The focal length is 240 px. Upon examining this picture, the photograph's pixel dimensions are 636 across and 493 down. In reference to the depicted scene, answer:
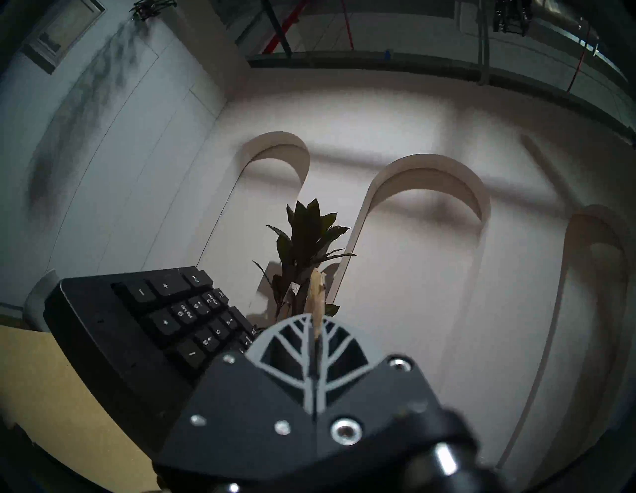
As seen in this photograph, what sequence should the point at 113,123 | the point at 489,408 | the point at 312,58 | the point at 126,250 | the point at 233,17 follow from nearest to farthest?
the point at 489,408
the point at 113,123
the point at 126,250
the point at 312,58
the point at 233,17

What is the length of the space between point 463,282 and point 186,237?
2.178m

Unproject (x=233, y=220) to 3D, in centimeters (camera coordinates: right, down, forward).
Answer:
(-73.8, -22.6, 218.5)

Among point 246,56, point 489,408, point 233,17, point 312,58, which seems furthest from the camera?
point 233,17

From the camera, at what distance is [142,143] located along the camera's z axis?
1.752 metres

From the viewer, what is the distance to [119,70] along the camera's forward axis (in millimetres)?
1352

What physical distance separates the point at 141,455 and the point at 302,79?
8.928 ft

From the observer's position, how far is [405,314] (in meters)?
1.548

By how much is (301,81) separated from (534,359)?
279.7 centimetres

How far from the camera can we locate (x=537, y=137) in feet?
4.631

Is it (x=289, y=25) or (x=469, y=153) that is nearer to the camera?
(x=469, y=153)

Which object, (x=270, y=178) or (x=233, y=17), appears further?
(x=233, y=17)

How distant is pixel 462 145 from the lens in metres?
1.561

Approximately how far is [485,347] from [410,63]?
2208mm

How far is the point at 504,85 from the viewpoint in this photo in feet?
5.329

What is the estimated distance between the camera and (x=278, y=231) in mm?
1509

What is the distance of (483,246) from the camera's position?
1.370m

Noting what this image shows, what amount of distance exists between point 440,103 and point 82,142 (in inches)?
103.35

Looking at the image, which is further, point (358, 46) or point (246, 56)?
point (358, 46)

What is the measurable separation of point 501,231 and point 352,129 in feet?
4.231

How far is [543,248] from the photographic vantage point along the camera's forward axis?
48.29 inches

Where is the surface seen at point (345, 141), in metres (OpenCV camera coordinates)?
(0.242, -0.807, 1.842)

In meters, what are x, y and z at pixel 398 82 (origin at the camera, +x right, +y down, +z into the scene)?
(0.712, -1.375, 1.876)
